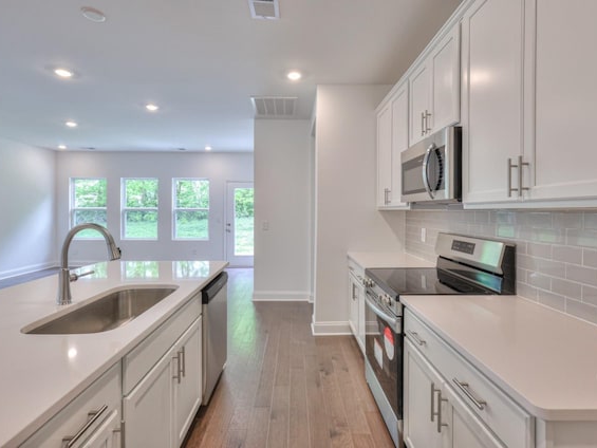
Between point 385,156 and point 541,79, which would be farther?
point 385,156

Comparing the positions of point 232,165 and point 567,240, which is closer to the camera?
point 567,240

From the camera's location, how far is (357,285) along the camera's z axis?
9.49 feet

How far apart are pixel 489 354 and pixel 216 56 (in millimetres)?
2936

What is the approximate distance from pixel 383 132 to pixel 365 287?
1.53 metres

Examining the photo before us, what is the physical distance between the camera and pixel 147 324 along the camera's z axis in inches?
50.1

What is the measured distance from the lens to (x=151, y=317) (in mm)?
1363

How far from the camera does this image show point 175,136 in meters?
6.05

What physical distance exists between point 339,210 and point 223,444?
2218 mm

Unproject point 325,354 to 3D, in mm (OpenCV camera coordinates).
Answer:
(253, 1187, 2981)

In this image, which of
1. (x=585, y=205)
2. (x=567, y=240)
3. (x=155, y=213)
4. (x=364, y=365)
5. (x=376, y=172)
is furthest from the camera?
(x=155, y=213)

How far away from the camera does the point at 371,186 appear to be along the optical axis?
337 cm

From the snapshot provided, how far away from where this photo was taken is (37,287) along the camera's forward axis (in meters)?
1.78

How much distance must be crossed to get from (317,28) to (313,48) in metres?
0.29

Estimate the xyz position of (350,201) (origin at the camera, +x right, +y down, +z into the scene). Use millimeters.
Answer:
(537, -234, 3374)

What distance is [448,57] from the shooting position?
1771mm

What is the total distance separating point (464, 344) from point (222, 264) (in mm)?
1920

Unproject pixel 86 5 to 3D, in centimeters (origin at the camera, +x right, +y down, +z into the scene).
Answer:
(-138, -142, 218)

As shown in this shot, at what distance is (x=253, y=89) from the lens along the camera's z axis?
11.9 ft

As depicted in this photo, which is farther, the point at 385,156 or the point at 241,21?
the point at 385,156

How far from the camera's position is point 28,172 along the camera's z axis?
6.79 metres

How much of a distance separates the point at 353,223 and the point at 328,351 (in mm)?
1268

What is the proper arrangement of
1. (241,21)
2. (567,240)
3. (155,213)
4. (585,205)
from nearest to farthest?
1. (585,205)
2. (567,240)
3. (241,21)
4. (155,213)
